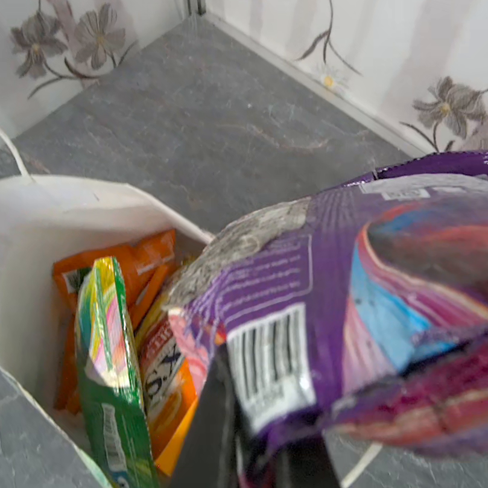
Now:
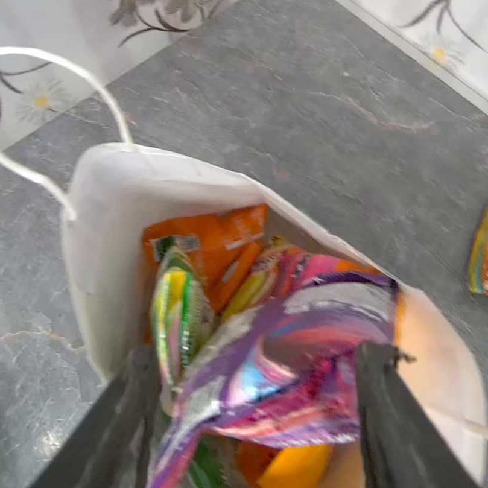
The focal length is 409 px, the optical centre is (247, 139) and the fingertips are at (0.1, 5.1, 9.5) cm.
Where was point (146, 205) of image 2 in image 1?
[53, 238]
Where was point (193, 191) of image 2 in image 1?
[99, 219]
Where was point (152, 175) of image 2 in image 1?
[55, 207]
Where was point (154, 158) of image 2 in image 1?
[53, 188]
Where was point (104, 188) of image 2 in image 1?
[8, 223]
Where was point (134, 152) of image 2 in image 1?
[33, 184]
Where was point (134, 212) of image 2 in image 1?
[41, 245]
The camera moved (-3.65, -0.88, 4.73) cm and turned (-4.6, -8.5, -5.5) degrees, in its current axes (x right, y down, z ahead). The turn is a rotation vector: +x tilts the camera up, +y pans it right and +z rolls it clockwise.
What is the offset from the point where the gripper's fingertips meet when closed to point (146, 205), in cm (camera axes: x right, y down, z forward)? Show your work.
Same point in image 1: (53, 238)
Lens distortion: small
Corrected for the turn = (53, 238) rotated by (4.6, 8.5, 5.5) degrees = (119, 184)
Parallax in x = 119 - 146 = -27 px
Pixels from centre = 119 - 247 = -128 px
Depth = (focal length × move right - pixels from centre × move ahead) / parallax = (409 × (-3.65) - (-128) × 4.73) / (-27) = (-1492.85 - (-605.44)) / (-27) = -887.41 / (-27) = 32.9 cm
Right of the camera ≈ -8.2 cm
Down from the camera ≈ 5.0 cm
From the fingertips = (right, down, depth) - fingertips = (-8.2, 5.0, 32.9) - (0.1, 5.1, 9.5) = (-8.3, -0.1, 23.4) cm
Would the fingertips close on that exact spot? no
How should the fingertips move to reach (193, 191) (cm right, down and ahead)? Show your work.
Same point in image 1: (99, 219)
Lens distortion: small
Corrected for the turn = (99, 219) rotated by (4.6, 8.5, 5.5) degrees = (161, 172)
Parallax in x = 161 - 193 = -32 px
Pixels from centre = 161 - 247 = -86 px
Depth = (focal length × move right - pixels from centre × move ahead) / parallax = (409 × (-3.65) - (-86) × 4.73) / (-32) = (-1492.85 - (-406.78)) / (-32) = -1086.07 / (-32) = 33.9 cm
Right of the camera ≈ -4.4 cm
Down from the camera ≈ 4.0 cm
From the fingertips = (right, down, depth) - fingertips = (-4.4, 4.0, 33.9) - (0.1, 5.1, 9.5) = (-4.5, -1.1, 24.4) cm
Would the fingertips close on that exact spot? no
